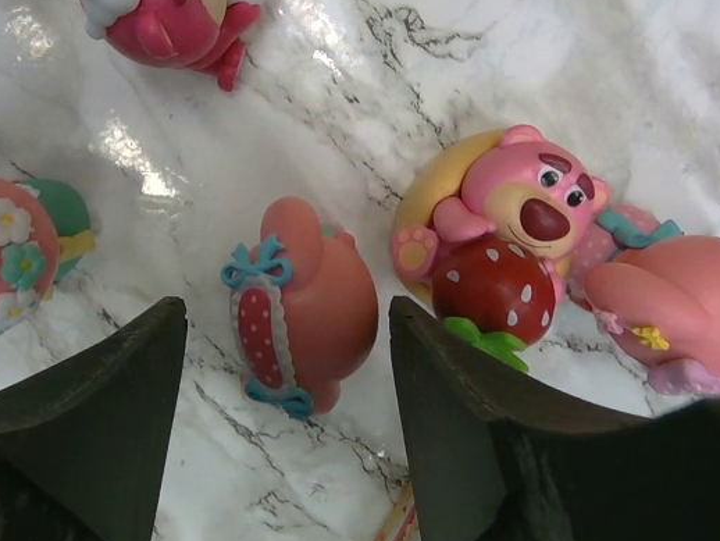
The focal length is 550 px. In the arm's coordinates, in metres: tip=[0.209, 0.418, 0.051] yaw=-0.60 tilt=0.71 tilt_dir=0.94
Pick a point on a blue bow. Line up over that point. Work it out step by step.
Blue bow: at (274, 263)
Where the gripper would land: (285, 311)
Offset right in the image ≈ -0.002 m
Offset up in the image ≈ 0.017 m
Image right, in the arm's axes = (cos(yaw), sin(yaw)) = (cos(-0.60), sin(-0.60)) = (0.825, -0.565)
Image up, in the arm's axes = (-sin(yaw), cos(yaw)) = (0.565, 0.825)
Move = offset right × image right + offset up × image up = -0.002 × (0.825, -0.565) + 0.017 × (0.565, 0.825) = (0.008, 0.015) m
New position = tip + move = (0.209, 0.418) + (0.008, 0.015) = (0.217, 0.433) m
Length of the move = √(0.008² + 0.015²) = 0.017 m
Lined up to begin with (within 0.02 m)? 0.017 < 0.02, so yes
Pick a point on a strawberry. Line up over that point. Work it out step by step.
Strawberry: at (495, 287)
Where the gripper would land: (285, 311)
Offset right in the image ≈ 0.051 m
Offset up in the image ≈ 0.010 m
Image right, in the arm's axes = (cos(yaw), sin(yaw)) = (cos(-0.60), sin(-0.60)) = (0.825, -0.565)
Image up, in the arm's axes = (-sin(yaw), cos(yaw)) = (0.565, 0.825)
Move = offset right × image right + offset up × image up = 0.051 × (0.825, -0.565) + 0.010 × (0.565, 0.825) = (0.048, -0.021) m
New position = tip + move = (0.209, 0.418) + (0.048, -0.021) = (0.257, 0.397) m
Length of the move = √(0.048² + (-0.021)²) = 0.052 m
Lined up to begin with (within 0.02 m)? 0.052 ≥ 0.02, so no
